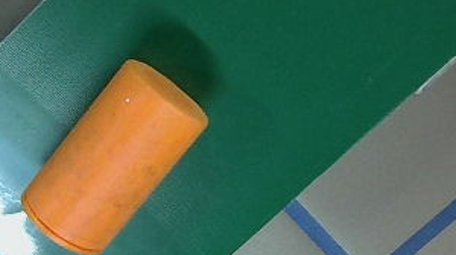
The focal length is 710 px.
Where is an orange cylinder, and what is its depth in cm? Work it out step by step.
Location: (140, 125)
Edges: (50, 238), (174, 84)
Size in pixels = √((174 - 50)² + (238 - 84)²) = 198 px
Physical size ≈ 9.1 cm
Distance from the camera = focal length × physical size / size in pixels = 710 × 9.1 / 198 = 32.6 cm
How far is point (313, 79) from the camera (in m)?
0.333
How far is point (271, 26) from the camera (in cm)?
32.8
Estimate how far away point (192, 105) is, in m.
0.324
